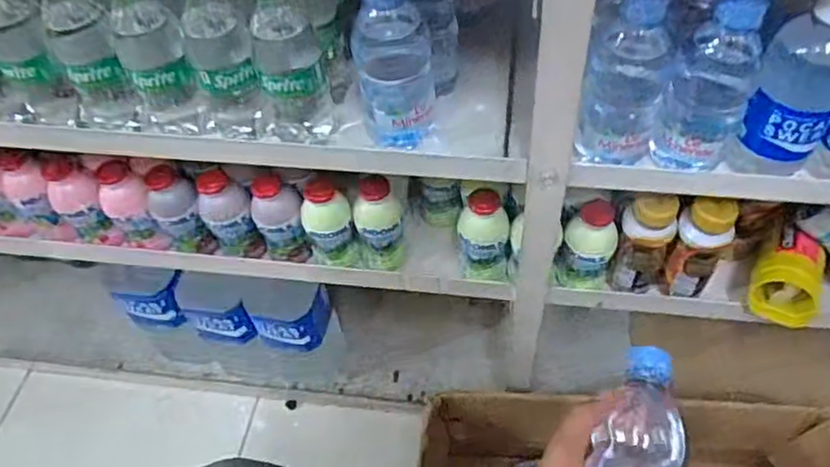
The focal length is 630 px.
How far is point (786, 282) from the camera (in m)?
0.604
